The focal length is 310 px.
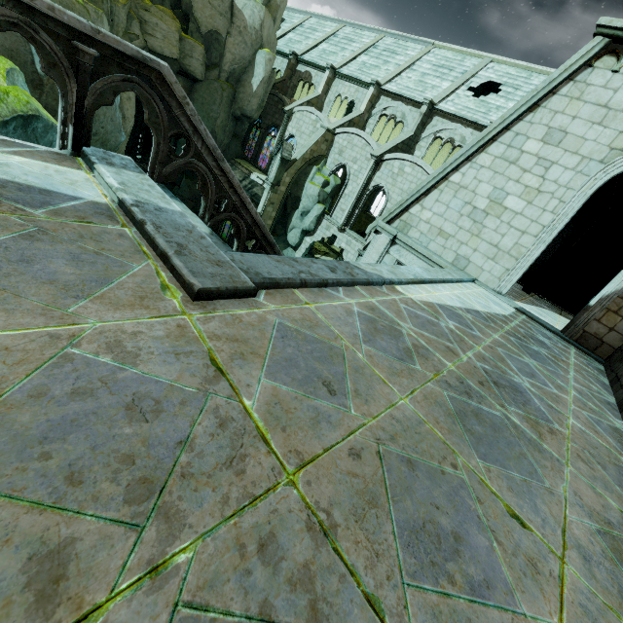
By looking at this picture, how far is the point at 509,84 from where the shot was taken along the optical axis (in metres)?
24.9

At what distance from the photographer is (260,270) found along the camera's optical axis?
2.94 m

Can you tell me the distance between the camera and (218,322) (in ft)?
7.04

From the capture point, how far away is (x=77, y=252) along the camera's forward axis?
6.86 feet

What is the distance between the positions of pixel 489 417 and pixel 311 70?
132ft

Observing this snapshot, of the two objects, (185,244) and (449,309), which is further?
(449,309)

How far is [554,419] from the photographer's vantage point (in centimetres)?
337

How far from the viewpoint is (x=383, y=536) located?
1.40 meters

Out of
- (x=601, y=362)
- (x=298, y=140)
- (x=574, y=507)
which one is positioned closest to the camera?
(x=574, y=507)

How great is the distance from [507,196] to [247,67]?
1152 inches

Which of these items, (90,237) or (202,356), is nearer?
(202,356)

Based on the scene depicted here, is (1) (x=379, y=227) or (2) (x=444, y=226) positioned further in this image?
(1) (x=379, y=227)

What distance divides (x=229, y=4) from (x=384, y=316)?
3480cm

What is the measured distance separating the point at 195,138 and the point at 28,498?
437cm

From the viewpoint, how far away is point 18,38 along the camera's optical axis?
815cm

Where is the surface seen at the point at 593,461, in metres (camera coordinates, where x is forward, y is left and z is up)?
(2.94, -2.66, -1.42)

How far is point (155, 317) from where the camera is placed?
6.26 ft

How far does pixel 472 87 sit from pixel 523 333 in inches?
1212

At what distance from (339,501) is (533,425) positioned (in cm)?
256

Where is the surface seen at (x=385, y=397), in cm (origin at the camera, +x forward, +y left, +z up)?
(230, -55, -64)

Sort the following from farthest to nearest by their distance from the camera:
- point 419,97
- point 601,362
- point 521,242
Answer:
point 419,97 → point 521,242 → point 601,362

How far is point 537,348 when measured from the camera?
18.7ft

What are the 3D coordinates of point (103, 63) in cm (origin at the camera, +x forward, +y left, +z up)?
(320, 213, 254)
